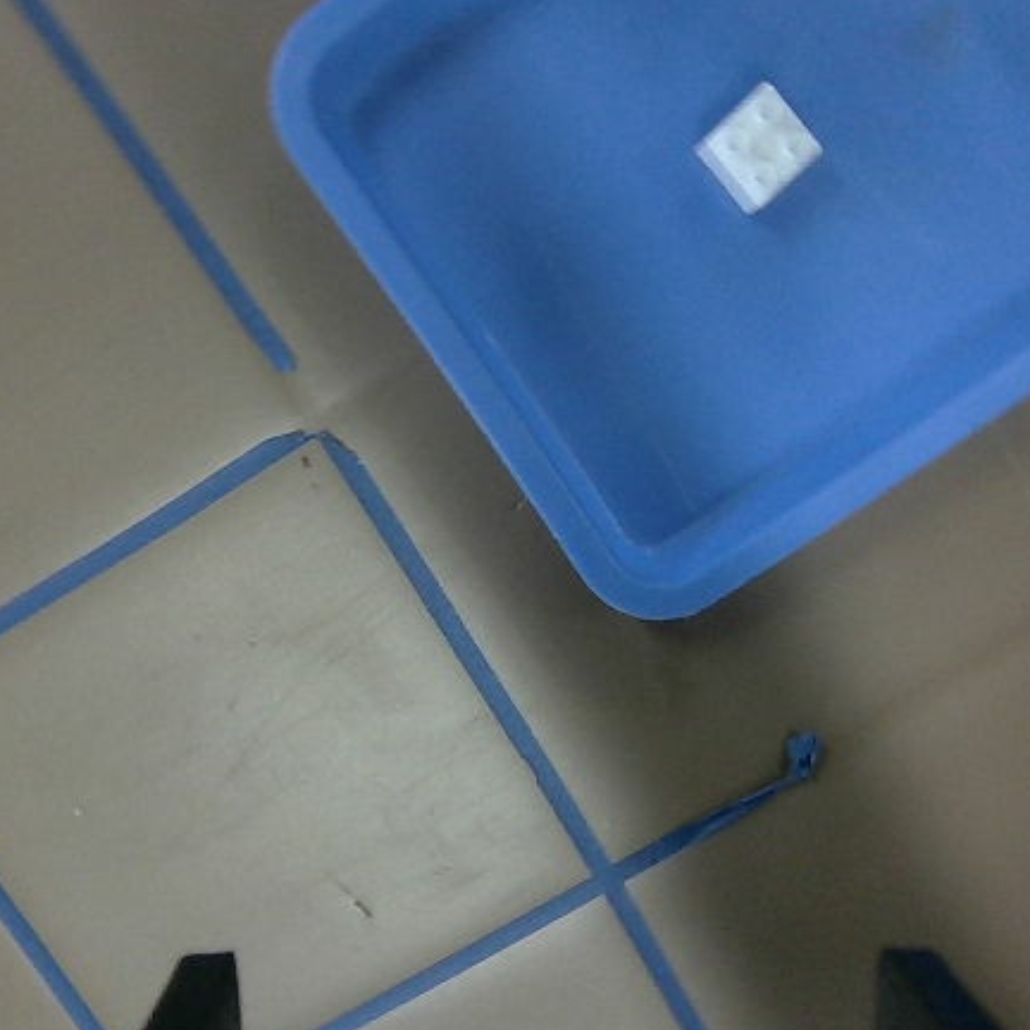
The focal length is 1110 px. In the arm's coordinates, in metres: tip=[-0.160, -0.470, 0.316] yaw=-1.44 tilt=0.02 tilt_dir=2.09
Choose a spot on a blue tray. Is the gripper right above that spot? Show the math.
Blue tray: at (702, 377)
Where the gripper would land: (523, 614)
Offset right in the image ≈ 0.076 m
Offset up in the image ≈ 0.099 m
Image right, in the arm's axes = (cos(yaw), sin(yaw)) = (cos(-1.44), sin(-1.44)) = (0.130, -0.991)
Image up, in the arm's axes = (-sin(yaw), cos(yaw)) = (0.991, 0.130)
Move = offset right × image right + offset up × image up = 0.076 × (0.130, -0.991) + 0.099 × (0.991, 0.130) = (0.108, -0.062) m
Target = tip + move = (-0.160, -0.470) + (0.108, -0.062) = (-0.052, -0.532) m
Length of the move = √(0.108² + (-0.062)²) = 0.125 m
Lined up (within 0.02 m)? 0.125 ≥ 0.02, so no
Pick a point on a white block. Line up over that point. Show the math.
White block: at (761, 149)
Where the gripper would land: (523, 614)
Offset right in the image ≈ 0.096 m
Offset up in the image ≈ 0.187 m
Image right, in the arm's axes = (cos(yaw), sin(yaw)) = (cos(-1.44), sin(-1.44)) = (0.130, -0.991)
Image up, in the arm's axes = (-sin(yaw), cos(yaw)) = (0.991, 0.130)
Move = offset right × image right + offset up × image up = 0.096 × (0.130, -0.991) + 0.187 × (0.991, 0.130) = (0.198, -0.071) m
Target = tip + move = (-0.160, -0.470) + (0.198, -0.071) = (0.038, -0.541) m
Length of the move = √(0.198² + (-0.071)²) = 0.210 m
Already lined up (within 0.02 m)? 0.210 ≥ 0.02, so no
